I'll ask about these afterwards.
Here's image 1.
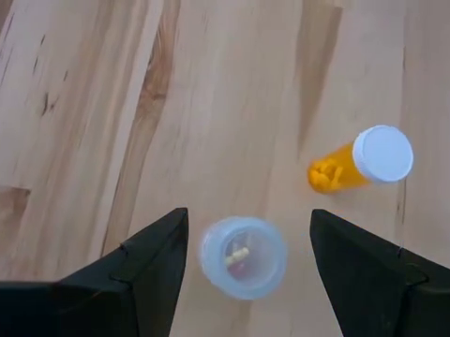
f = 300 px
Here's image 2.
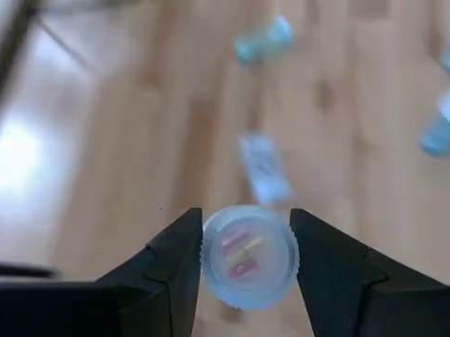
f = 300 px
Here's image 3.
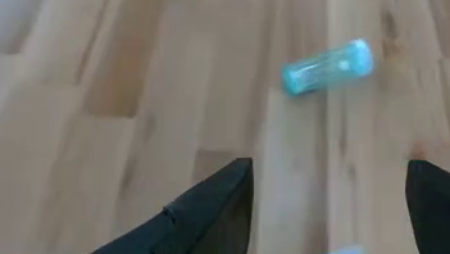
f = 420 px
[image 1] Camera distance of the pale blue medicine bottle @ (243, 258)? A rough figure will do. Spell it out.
eighteen centimetres

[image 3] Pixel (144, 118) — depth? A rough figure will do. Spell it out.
thirty centimetres

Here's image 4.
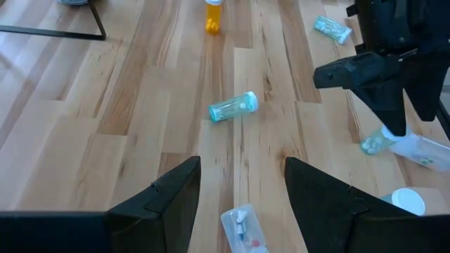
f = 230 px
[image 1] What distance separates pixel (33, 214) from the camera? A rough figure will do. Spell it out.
seventeen centimetres

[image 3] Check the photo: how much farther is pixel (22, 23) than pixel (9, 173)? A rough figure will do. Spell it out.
five centimetres

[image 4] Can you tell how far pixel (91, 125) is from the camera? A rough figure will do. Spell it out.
twenty-eight centimetres

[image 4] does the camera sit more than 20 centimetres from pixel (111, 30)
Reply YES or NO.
YES

